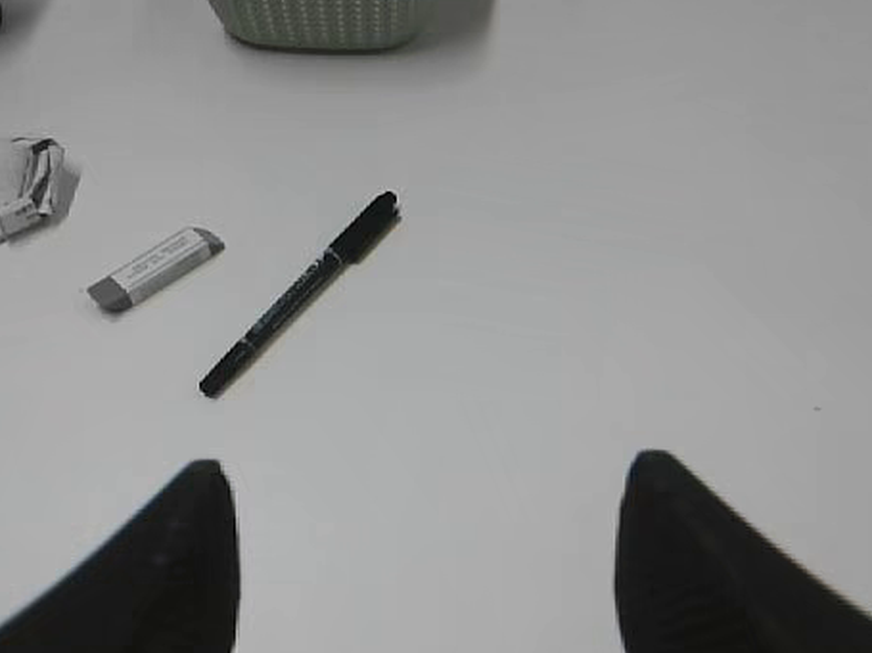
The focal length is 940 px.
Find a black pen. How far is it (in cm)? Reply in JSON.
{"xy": [359, 236], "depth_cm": 44.7}
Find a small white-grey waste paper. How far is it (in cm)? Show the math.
Location: (10, 182)
Endpoints: (11, 138), (11, 236)
Size in pixels = 236 − 138 = 98 px
True size ≈ 4.8 cm
Distance from the camera = focal length × true size / size in pixels = 940 × 4.8 / 98 = 46.0 cm
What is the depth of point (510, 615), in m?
0.345
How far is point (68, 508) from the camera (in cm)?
36.8
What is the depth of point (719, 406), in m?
0.401
